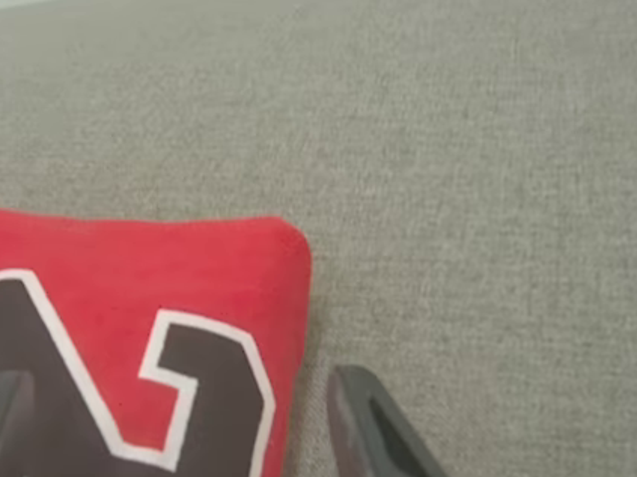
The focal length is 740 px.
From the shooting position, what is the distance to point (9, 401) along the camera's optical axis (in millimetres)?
91

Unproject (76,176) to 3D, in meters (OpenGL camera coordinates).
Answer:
(-0.074, 0.019, -0.225)

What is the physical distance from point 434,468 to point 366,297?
72mm

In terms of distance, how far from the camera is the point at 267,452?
0.12 meters

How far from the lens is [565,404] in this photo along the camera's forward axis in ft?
0.44

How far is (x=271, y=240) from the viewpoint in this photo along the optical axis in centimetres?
15.0

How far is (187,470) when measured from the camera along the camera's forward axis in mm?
113

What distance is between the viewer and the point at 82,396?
0.12 m

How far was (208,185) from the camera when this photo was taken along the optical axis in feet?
0.68

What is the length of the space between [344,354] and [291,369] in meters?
0.02

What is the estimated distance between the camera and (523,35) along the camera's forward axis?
0.23 m

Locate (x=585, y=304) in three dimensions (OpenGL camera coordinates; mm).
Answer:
(50, -13, -149)

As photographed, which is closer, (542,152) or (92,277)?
(92,277)

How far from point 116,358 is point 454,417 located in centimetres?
6.1

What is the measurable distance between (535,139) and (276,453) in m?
0.11

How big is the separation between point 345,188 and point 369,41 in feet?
0.26

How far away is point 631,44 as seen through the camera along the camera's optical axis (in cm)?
21.6

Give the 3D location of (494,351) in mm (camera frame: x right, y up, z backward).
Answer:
(33, -22, -145)

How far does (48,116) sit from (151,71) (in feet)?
0.13
